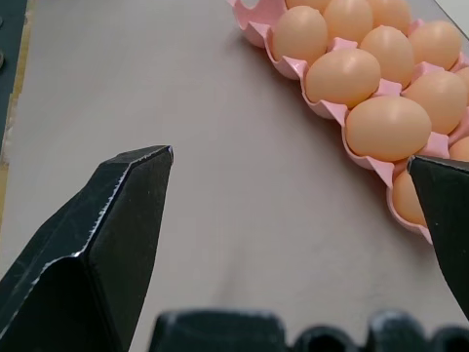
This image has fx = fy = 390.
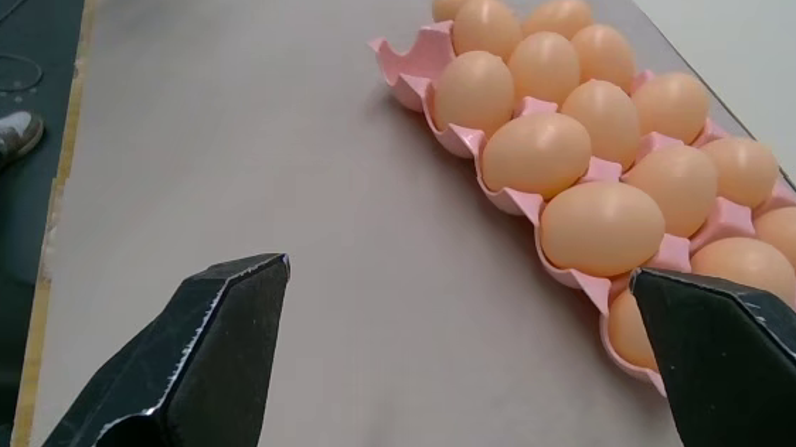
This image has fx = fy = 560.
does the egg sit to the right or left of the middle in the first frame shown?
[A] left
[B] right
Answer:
[B]
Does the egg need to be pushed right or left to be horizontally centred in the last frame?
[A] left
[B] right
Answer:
[A]
